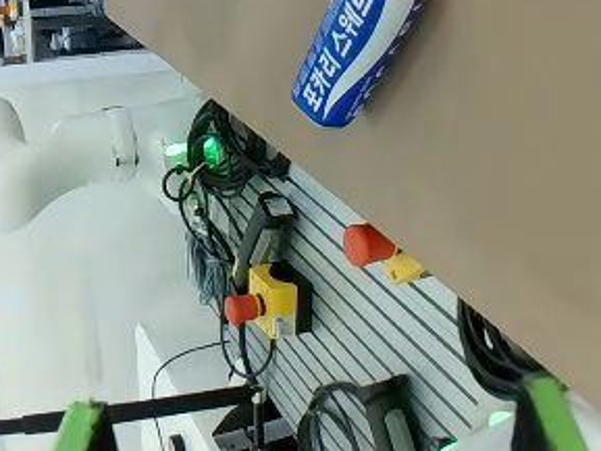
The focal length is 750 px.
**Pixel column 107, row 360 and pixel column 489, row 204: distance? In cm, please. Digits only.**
230.2

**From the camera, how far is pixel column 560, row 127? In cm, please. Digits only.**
38.1

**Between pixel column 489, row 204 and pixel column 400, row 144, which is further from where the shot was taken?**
pixel column 400, row 144

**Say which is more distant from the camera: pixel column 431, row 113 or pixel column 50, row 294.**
pixel column 50, row 294

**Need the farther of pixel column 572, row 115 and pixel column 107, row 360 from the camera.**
pixel column 107, row 360

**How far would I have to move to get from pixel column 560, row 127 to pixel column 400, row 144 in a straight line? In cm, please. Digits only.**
15.2

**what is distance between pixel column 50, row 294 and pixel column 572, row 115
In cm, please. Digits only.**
219.1

